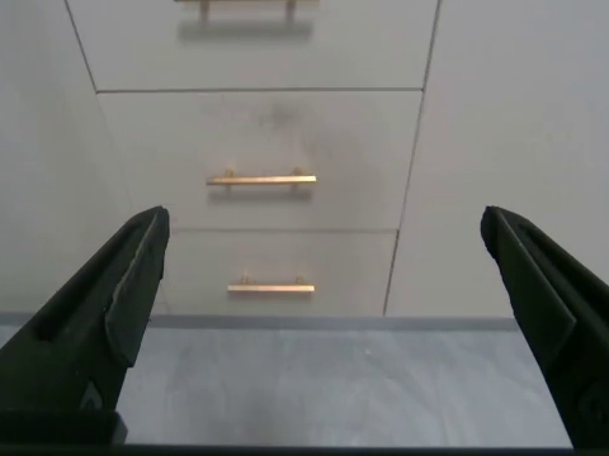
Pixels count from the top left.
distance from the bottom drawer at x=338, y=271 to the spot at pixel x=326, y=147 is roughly 26 centimetres
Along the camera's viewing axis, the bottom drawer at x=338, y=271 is 74 centimetres out.
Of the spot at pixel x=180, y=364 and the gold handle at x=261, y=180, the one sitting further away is the spot at pixel x=180, y=364.
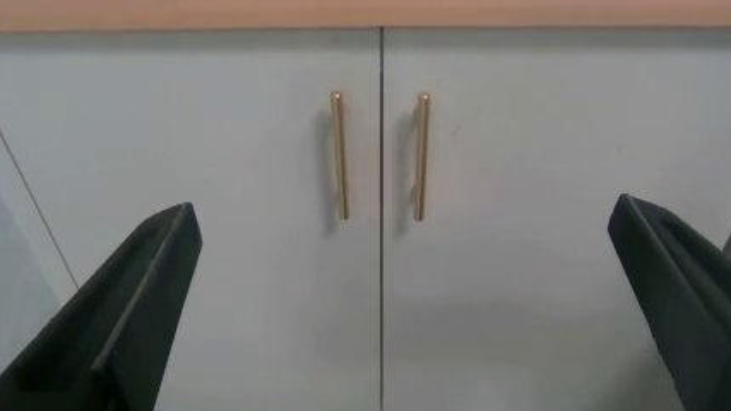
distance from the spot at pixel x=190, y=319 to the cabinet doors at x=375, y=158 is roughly 35 centimetres
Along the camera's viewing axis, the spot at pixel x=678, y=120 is 53 centimetres out.
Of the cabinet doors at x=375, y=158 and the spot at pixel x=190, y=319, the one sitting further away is the spot at pixel x=190, y=319.
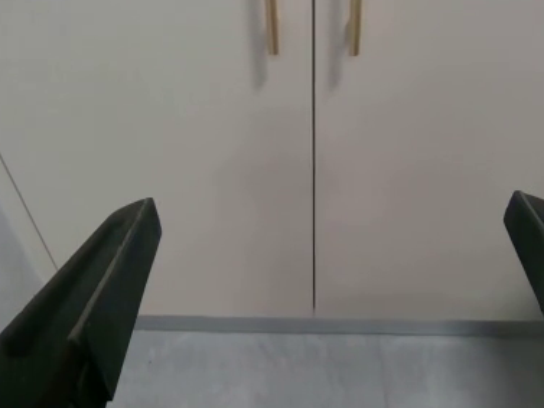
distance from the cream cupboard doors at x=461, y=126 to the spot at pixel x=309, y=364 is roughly 49 centimetres
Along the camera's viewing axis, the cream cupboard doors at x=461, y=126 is 52 centimetres out.
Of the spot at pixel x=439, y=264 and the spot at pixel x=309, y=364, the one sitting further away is the spot at pixel x=309, y=364.
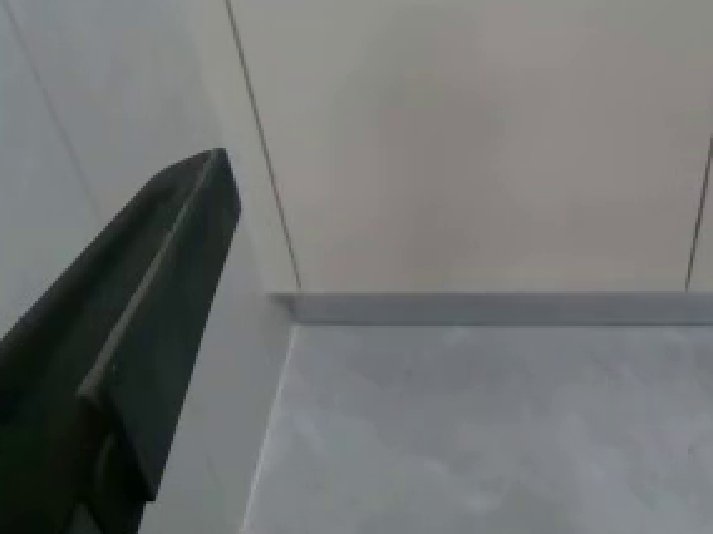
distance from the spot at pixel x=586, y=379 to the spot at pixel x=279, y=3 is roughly 50 centimetres
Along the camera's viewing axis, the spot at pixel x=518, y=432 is 84 centimetres out.
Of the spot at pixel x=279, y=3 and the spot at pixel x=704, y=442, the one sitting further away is the spot at pixel x=704, y=442.
